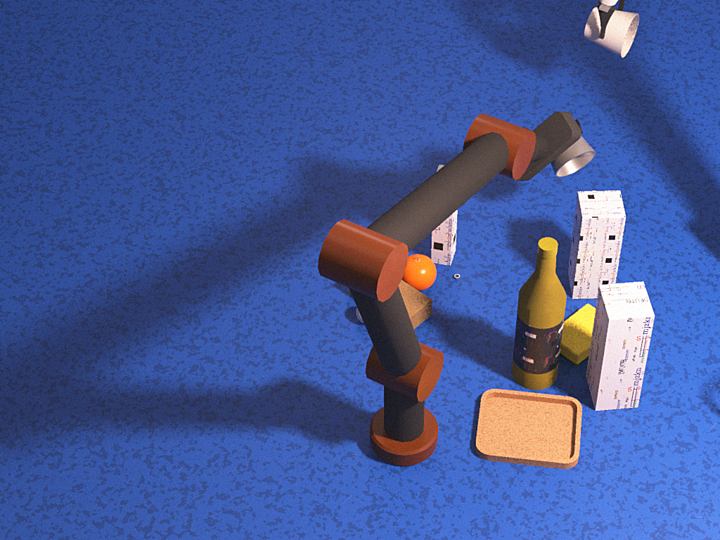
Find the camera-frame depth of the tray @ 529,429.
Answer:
Around 2.43 metres.
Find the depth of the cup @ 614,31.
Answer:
Around 2.72 metres.
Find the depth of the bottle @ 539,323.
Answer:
Around 2.38 metres.
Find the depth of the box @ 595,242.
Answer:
Around 2.55 metres.
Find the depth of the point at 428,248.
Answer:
Around 2.74 metres.
